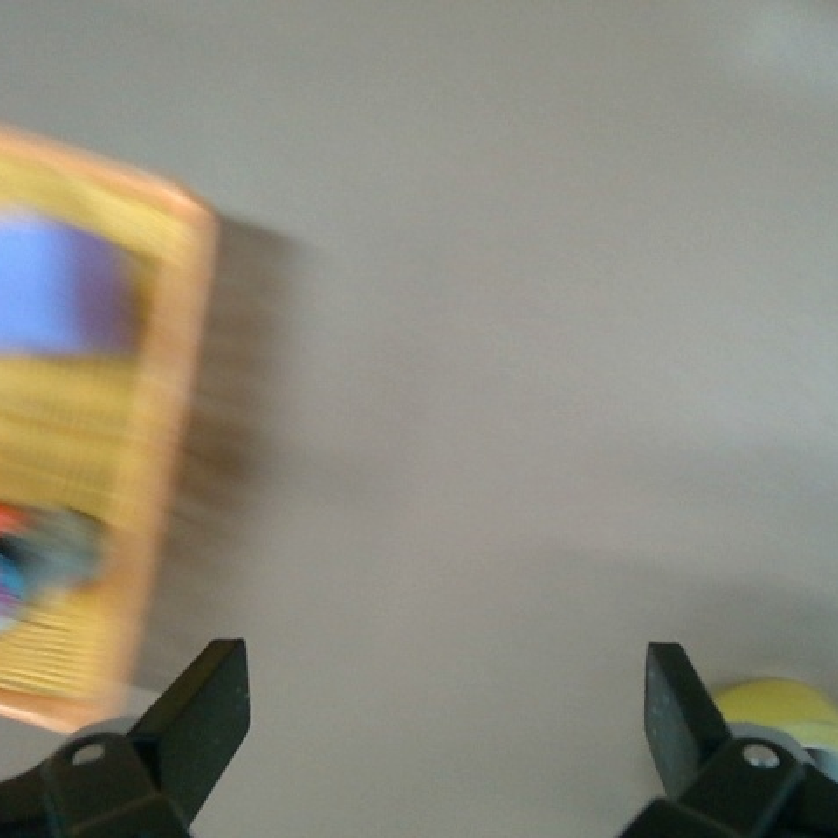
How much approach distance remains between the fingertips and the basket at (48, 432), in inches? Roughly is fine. 9 inches
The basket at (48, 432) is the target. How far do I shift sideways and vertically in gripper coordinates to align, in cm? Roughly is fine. left 25 centimeters, then up 4 centimeters
